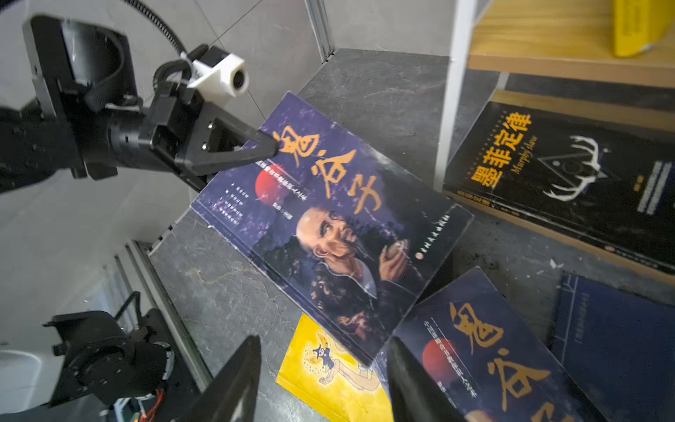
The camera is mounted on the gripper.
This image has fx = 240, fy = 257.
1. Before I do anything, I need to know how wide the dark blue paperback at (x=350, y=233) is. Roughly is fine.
approximately 19 centimetres
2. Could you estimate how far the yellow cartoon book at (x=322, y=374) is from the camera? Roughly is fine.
approximately 28 centimetres
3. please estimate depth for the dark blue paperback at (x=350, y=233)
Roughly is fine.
approximately 21 centimetres
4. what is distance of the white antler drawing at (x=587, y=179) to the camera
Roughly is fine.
approximately 26 centimetres
